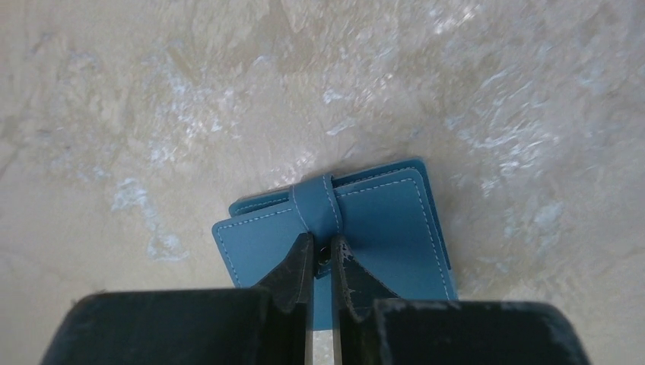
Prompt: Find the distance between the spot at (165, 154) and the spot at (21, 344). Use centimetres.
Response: The actual distance between the spot at (165, 154) and the spot at (21, 344) is close to 25.2 cm.

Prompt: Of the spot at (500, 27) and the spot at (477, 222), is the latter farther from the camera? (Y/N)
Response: Y

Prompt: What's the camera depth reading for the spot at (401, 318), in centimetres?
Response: The range from the camera to the spot at (401, 318) is 3.1 cm.

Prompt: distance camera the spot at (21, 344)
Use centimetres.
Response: The distance from the camera to the spot at (21, 344) comes out to 28.1 cm.

